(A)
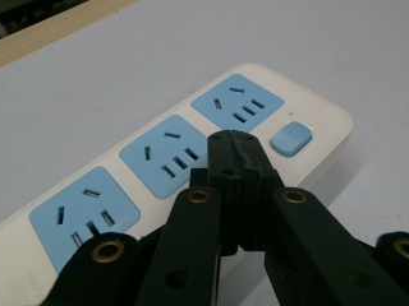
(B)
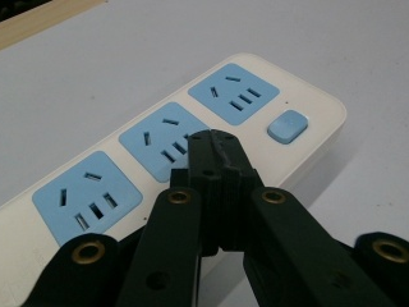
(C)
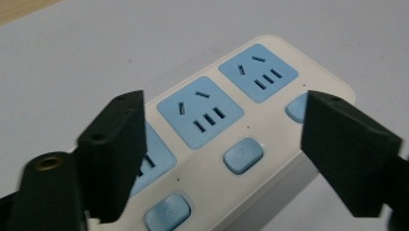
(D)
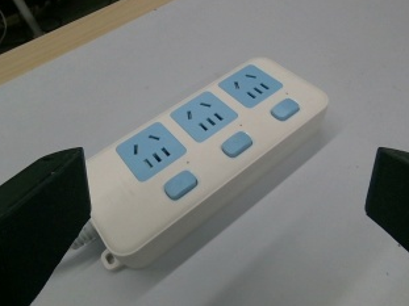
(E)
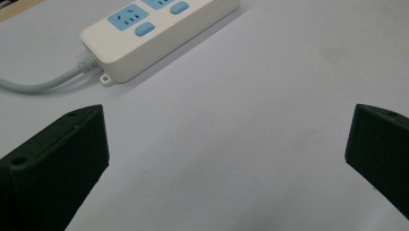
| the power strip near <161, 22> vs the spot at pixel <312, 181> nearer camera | the spot at pixel <312, 181> |
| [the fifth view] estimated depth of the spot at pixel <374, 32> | 22 centimetres |
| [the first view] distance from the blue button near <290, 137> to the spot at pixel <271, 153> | 1 centimetre |
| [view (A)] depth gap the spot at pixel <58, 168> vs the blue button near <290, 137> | 4 centimetres |
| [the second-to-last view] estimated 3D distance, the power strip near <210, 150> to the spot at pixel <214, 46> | 15 centimetres |
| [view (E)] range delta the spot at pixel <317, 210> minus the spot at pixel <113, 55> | -7 centimetres |
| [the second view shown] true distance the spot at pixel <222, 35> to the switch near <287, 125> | 13 centimetres |
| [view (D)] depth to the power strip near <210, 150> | 17 centimetres |
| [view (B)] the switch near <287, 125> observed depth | 12 centimetres |
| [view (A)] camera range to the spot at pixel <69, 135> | 17 centimetres |
